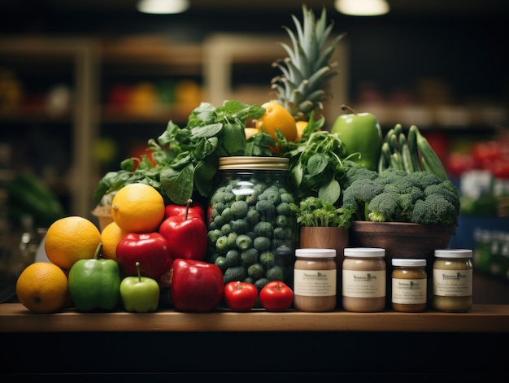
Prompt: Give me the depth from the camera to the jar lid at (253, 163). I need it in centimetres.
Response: The depth is 135 cm.

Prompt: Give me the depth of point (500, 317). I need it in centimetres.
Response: The depth is 130 cm.

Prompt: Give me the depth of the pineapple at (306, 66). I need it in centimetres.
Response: The depth is 169 cm.

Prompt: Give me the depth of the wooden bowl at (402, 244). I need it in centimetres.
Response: The depth is 133 cm.

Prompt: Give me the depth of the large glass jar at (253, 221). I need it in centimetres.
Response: The depth is 132 cm.

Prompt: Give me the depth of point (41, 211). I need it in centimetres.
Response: The depth is 229 cm.

